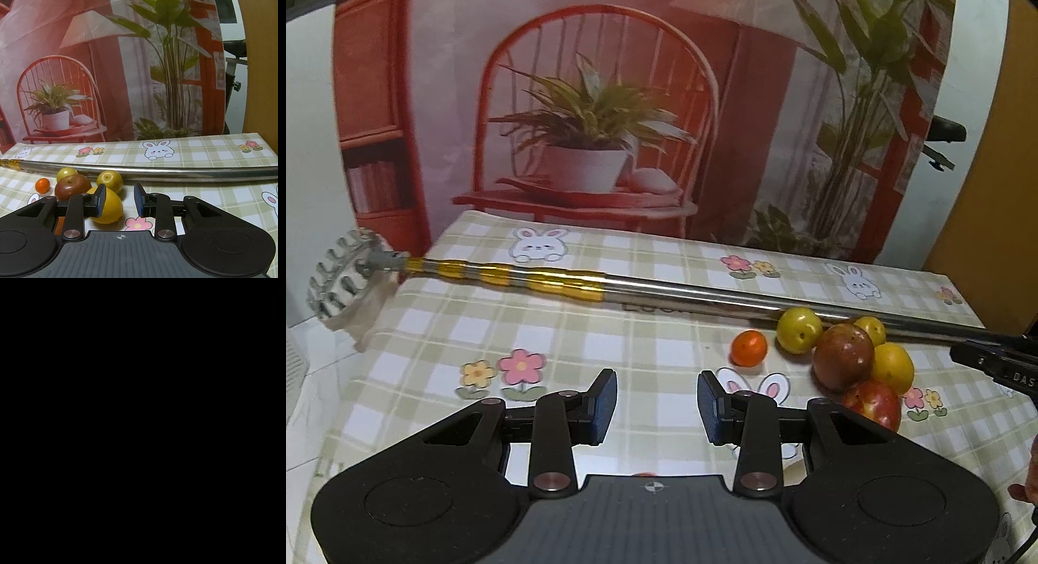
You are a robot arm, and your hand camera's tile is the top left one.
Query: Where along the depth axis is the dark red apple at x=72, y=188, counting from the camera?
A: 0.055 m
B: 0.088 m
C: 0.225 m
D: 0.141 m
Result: C: 0.225 m
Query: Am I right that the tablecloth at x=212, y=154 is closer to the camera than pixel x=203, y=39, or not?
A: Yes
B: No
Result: A: Yes
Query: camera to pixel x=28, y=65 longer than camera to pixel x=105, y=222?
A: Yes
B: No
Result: A: Yes
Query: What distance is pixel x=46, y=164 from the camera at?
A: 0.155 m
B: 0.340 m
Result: B: 0.340 m
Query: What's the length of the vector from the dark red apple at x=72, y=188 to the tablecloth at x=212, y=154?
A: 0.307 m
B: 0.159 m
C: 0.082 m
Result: A: 0.307 m
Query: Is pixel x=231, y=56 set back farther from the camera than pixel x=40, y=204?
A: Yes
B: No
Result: A: Yes
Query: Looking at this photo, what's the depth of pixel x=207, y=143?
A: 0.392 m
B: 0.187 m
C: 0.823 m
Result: A: 0.392 m
